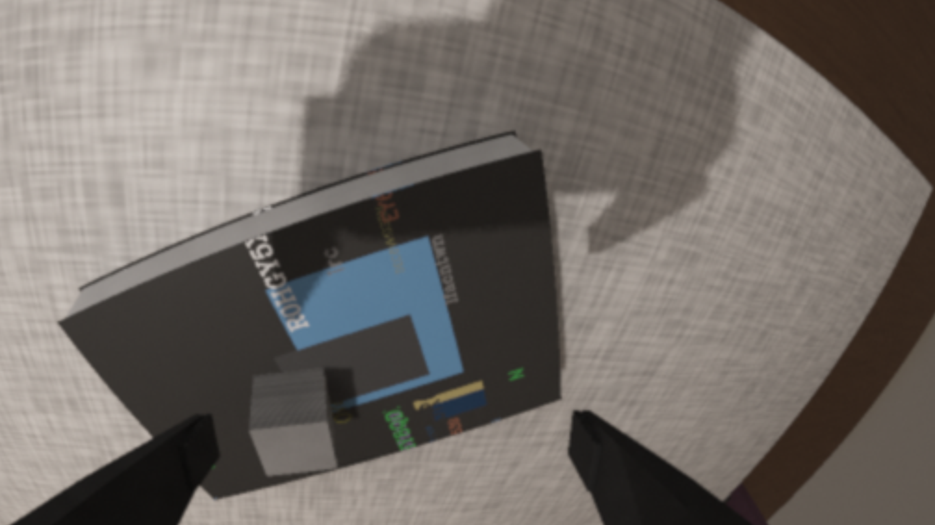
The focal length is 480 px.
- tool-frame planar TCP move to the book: 2.0 centimeters to the left, 2.7 centimeters up.
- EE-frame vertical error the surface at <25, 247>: 5.9 centimeters up.
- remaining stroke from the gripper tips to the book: 7.0 centimeters.
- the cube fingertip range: 7.0 centimeters.
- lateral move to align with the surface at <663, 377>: 19.1 centimeters to the right.
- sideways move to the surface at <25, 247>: 18.1 centimeters to the left.
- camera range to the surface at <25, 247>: 17.8 centimeters.
